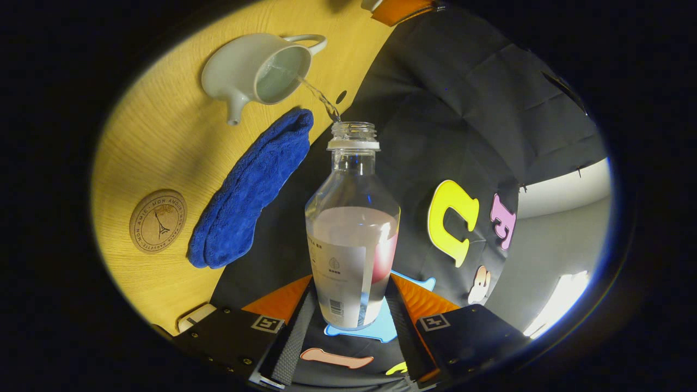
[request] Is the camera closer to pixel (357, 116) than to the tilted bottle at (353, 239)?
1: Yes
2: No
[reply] 2
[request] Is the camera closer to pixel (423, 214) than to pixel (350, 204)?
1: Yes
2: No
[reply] 2
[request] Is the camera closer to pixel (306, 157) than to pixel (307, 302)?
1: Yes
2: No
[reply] 2
